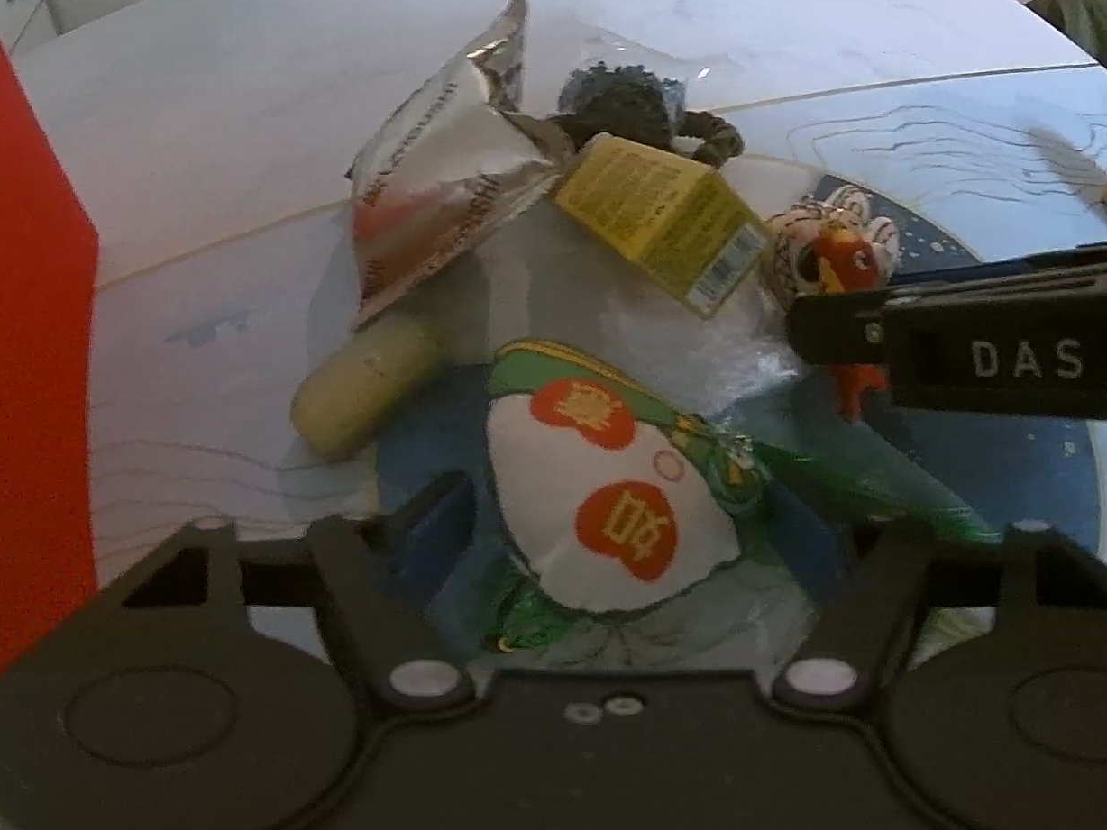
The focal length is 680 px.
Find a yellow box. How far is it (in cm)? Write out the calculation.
Location: (668, 214)
Edges: (628, 263), (705, 165)
Size in pixels = sqrt((705 - 628)^2 + (263 - 165)^2) = 125 px
Actual size ≈ 3.2 cm
Distance from the camera = focal length * actual size / size in pixels = 680 * 3.2 / 125 = 17.4 cm
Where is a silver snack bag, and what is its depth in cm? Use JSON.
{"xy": [443, 183], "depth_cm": 18.4}
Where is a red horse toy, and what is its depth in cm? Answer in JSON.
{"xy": [848, 264], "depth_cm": 18.8}
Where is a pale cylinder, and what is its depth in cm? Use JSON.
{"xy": [361, 386], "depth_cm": 17.8}
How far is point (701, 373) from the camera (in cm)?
20.7
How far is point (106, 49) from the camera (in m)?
0.318
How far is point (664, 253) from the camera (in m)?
0.167
